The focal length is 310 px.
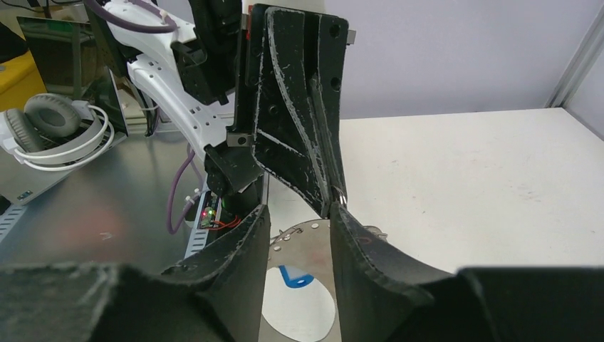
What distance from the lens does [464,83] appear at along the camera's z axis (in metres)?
0.735

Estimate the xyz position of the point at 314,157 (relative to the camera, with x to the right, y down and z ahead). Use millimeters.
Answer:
(7, -10, 192)

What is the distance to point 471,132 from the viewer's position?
26.54 inches

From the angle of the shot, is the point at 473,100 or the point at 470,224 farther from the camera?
the point at 473,100

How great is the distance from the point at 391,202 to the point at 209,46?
0.395m

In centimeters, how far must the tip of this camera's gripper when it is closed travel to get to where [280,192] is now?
43.1

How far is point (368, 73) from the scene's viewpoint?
0.715m

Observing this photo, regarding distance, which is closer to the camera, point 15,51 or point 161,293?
point 161,293

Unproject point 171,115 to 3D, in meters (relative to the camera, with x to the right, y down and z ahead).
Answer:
(-0.195, -0.087, 0.456)

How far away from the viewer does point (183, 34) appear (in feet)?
1.221

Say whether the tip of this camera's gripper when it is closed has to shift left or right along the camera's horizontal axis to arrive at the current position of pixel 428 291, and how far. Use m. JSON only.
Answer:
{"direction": "right", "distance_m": 0.018}

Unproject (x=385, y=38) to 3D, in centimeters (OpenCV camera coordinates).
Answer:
(17.9, -29.0, 65.9)

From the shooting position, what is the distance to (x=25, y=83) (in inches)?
79.45

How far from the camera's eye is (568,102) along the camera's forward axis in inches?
28.85

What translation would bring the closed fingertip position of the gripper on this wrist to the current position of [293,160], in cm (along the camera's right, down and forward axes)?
(-0.5, -2.6, 5.2)

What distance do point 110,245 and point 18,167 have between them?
0.313 metres

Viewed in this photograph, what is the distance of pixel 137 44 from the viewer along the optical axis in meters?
0.409

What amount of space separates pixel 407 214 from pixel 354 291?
47.3 centimetres

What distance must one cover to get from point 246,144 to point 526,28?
0.722 meters

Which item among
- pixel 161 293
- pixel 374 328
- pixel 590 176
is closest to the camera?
pixel 161 293

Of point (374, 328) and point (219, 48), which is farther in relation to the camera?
point (219, 48)

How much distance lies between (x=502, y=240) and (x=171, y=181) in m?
0.600

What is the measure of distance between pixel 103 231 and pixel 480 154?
729 millimetres

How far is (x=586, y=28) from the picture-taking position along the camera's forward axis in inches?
25.65

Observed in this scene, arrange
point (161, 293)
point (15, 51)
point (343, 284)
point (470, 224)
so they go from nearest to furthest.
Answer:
point (161, 293) → point (343, 284) → point (470, 224) → point (15, 51)

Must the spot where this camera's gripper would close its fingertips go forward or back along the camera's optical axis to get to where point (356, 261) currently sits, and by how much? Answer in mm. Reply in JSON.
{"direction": "back", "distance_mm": 68}

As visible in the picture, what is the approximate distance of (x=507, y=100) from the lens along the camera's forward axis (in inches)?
30.31
